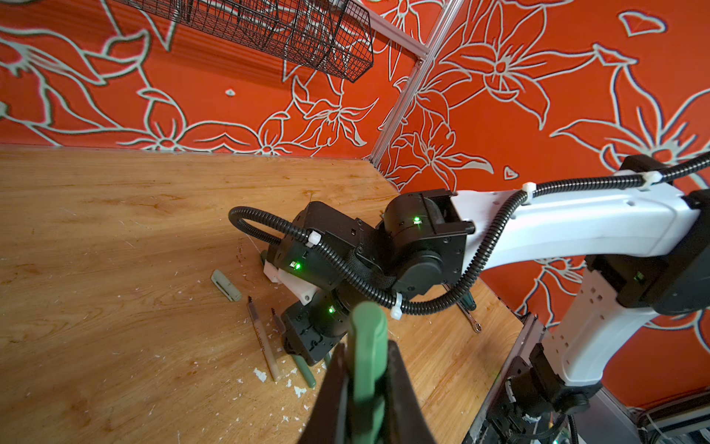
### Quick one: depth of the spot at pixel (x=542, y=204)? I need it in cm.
approximately 20.6 centimetres

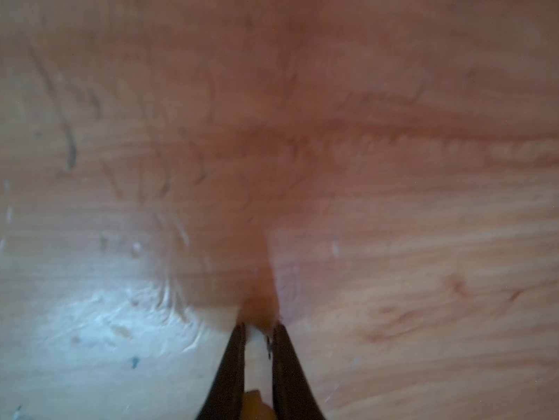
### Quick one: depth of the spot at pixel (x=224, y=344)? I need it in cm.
approximately 9.6 centimetres

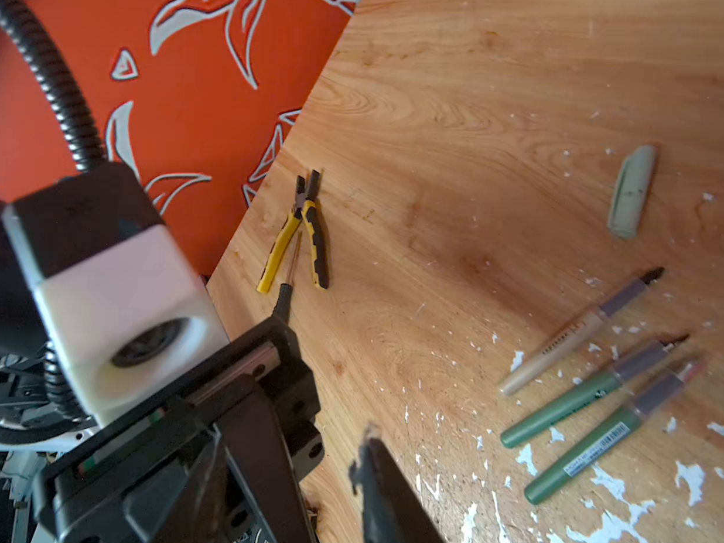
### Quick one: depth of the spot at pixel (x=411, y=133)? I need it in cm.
approximately 45.1 centimetres

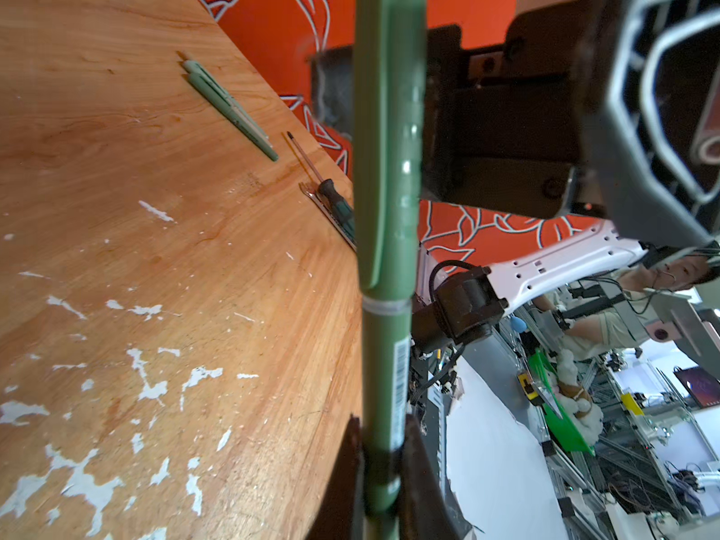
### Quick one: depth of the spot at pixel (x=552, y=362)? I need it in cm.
approximately 127.4 centimetres

